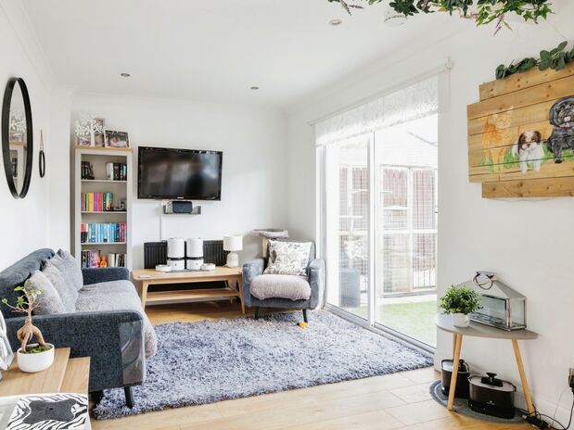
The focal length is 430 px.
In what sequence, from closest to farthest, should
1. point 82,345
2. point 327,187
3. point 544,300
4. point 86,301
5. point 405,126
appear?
1. point 82,345
2. point 544,300
3. point 86,301
4. point 405,126
5. point 327,187

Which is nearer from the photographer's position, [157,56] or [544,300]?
[544,300]

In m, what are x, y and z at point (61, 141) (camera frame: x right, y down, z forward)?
(-2.47, -0.81, 4.44)

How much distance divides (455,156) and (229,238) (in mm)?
2801

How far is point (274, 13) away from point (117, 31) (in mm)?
1214

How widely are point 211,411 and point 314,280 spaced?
2132mm

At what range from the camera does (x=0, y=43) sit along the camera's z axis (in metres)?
2.30

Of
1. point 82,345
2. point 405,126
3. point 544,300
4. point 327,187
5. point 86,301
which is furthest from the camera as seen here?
point 327,187

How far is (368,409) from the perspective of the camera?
8.63 feet

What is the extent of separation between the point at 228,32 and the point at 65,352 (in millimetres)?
2453

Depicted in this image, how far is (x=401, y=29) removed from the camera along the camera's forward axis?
321 centimetres

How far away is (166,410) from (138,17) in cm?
258

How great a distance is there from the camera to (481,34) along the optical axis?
289 cm

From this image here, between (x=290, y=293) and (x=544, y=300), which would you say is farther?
(x=290, y=293)

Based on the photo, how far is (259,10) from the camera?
2831mm

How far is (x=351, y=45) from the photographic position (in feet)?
11.6

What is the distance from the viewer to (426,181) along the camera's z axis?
3782 millimetres

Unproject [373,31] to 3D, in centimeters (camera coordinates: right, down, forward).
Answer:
(63, -138, 326)

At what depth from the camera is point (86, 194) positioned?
4.70 metres

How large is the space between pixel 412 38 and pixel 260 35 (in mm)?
1183

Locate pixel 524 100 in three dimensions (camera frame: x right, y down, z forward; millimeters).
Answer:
(1356, -663, 2594)

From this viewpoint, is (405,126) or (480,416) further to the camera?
(405,126)

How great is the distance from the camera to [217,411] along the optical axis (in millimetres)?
2520
